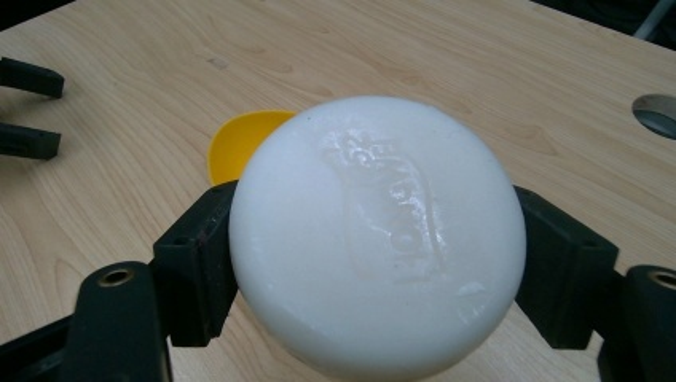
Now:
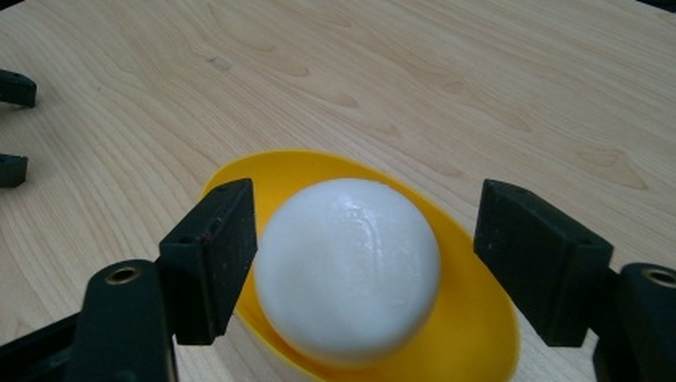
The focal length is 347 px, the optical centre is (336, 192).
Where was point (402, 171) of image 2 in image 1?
hidden
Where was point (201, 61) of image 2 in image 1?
[202, 61]
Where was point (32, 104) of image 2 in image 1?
[59, 95]
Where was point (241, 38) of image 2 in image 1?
[236, 43]
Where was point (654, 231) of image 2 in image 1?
[558, 185]
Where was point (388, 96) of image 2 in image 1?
[357, 87]
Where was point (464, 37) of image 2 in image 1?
[422, 41]
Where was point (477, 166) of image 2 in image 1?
hidden
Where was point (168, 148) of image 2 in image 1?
[175, 129]
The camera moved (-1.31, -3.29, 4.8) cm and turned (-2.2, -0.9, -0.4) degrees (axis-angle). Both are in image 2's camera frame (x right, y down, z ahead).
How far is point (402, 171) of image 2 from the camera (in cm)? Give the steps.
In image 1: hidden, so can't triangulate
Estimated depth ≈ 20.6 cm
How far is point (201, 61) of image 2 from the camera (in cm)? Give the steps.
In image 1: (202, 61)
Lens distortion: small
Corrected for the turn = (202, 61) rotated by (2.2, 0.9, 0.4) degrees = (207, 45)
Parallax in y = 45 - 61 = -16 px
Pixels from centre = 45 - 192 = -147 px
Depth = (focal length × move down - pixels from centre × move ahead) / parallax = (347 × (-3.29) - (-147) × 4.8) / (-16) = (-1141.63 - (-705.6)) / (-16) = -436.03 / (-16) = 27.3 cm
